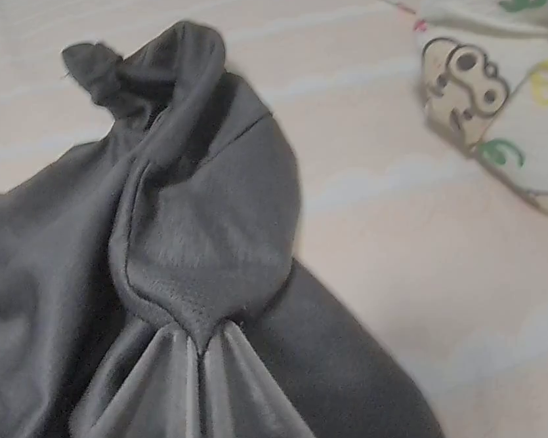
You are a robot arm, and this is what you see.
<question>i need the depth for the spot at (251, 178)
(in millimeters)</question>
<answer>136 mm</answer>
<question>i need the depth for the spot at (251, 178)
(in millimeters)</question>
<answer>136 mm</answer>
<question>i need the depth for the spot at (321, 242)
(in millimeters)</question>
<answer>135 mm</answer>
